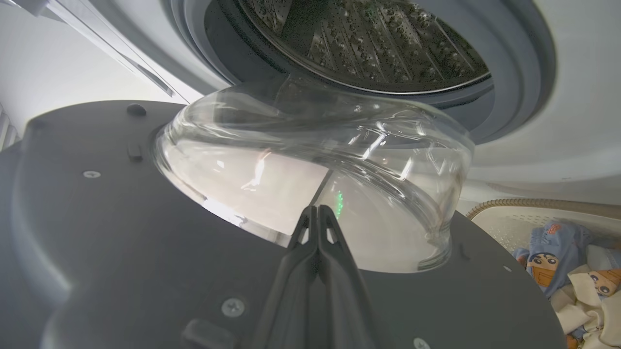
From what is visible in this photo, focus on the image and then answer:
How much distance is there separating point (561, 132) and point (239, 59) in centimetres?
31.9

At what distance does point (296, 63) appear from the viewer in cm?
35.7

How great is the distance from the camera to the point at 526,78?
0.416 ft

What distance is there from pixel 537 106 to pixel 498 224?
343 millimetres

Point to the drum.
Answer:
(368, 43)

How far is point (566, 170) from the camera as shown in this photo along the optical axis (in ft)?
0.75

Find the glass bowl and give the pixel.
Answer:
(316,159)

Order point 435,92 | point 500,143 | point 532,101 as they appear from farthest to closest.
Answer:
1. point 435,92
2. point 500,143
3. point 532,101

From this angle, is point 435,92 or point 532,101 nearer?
point 532,101

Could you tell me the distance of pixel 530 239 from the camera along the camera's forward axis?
384mm

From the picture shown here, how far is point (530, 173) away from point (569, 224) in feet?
0.38

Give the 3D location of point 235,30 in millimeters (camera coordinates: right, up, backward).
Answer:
(-85, 164, -269)

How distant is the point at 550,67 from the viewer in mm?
112

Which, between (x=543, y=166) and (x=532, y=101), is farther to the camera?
(x=543, y=166)

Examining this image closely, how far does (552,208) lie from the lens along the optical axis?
0.34m

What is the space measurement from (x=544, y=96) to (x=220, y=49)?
27.6cm

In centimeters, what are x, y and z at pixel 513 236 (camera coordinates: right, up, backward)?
(35.9, -11.1, -40.7)

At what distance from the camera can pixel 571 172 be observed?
0.739ft

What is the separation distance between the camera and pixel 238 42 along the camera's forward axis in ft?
0.91
